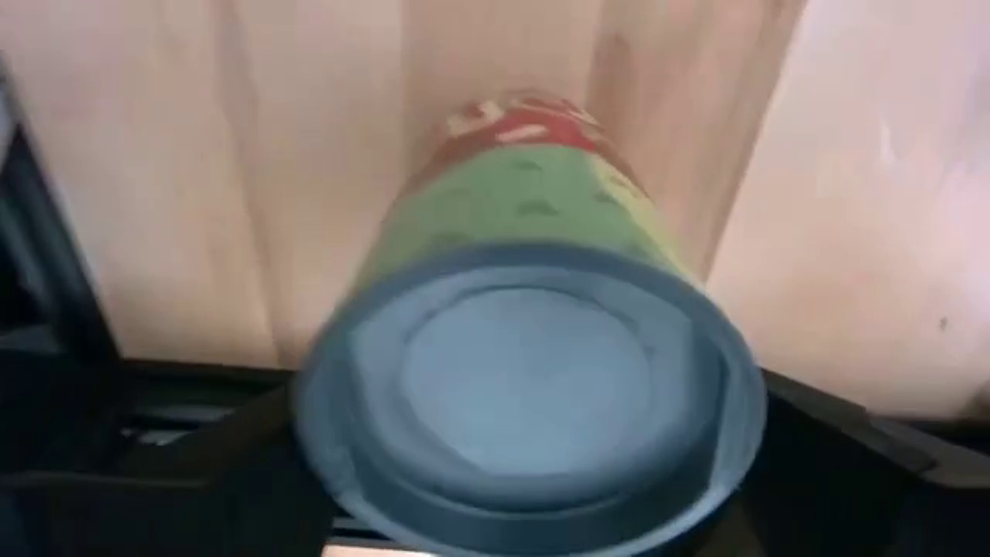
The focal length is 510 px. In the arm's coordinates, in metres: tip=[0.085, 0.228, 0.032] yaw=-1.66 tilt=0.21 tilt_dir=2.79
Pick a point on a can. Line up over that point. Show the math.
Can: at (531, 393)
Spot straight below the gripper: (541, 369)
Error right in the picture ≈ -0.003 m
Error up in the picture ≈ 0.017 m (as if seen from straight overhead; perspective puts the point's pixel below the landing spot)
Picture right, in the arm's axes = (cos(yaw), sin(yaw)) = (cos(-1.66), sin(-1.66)) = (-0.089, -0.996)
Picture up, in the arm's axes = (-sin(yaw), cos(yaw)) = (0.996, -0.089)
Move = error right * picture right + error up * picture up = -0.003 * (-0.089, -0.996) + 0.017 * (0.996, -0.089) = (0.017, 0.001) m
Goal = tip + move = (0.085, 0.228) + (0.017, 0.001) = (0.102, 0.229) m
Distance to move = sqrt(0.017^2 + 0.001^2) = 0.017 m
Lined up before the move (within 0.02 m)? 0.017 < 0.02, so yes
